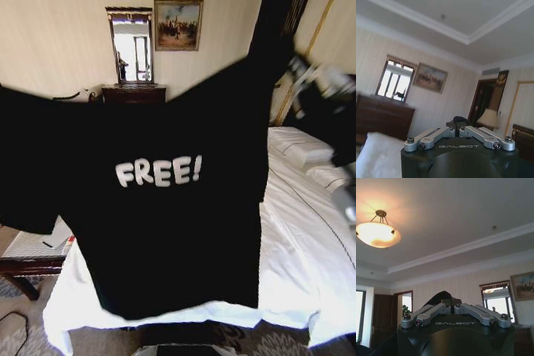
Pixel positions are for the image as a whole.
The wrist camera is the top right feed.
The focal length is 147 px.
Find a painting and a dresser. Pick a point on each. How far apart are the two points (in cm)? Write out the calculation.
Painting: pixel (430, 77), depth: about 373.6 cm
Dresser: pixel (379, 114), depth: about 295.2 cm
Gap in the image plane: about 125.7 cm
Depth gap = 373.6 - 295.2 = 78.4 cm
Distance = sqrt(gap in the image plane^2 + depth gap^2) = sqrt(125.7^2 + 78.4^2) = 148.1 cm
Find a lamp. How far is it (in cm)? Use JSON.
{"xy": [488, 117], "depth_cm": 275.5}
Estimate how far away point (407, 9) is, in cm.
255.3
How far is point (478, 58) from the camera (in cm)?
364.8
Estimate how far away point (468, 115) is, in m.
4.108
